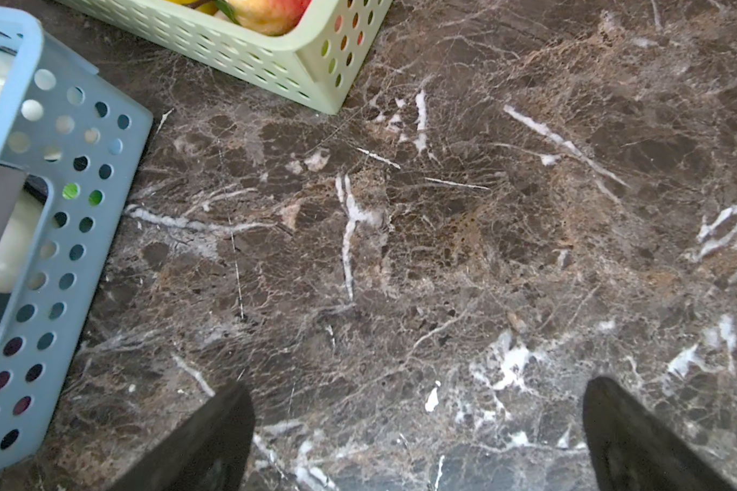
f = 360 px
What distance is the green basket located at (x=307, y=64) from the robot's fingertips (inches)? Digits only.
Answer: 5.6
At what distance from the camera does the blue basket located at (x=80, y=145) appear (inches)? Digits only.
Answer: 7.5
does the gripper need to shift right to line up with the blue basket located at (x=80, y=145)
Answer: No
up or down in the picture so the gripper points at the blue basket located at (x=80, y=145)
Answer: up
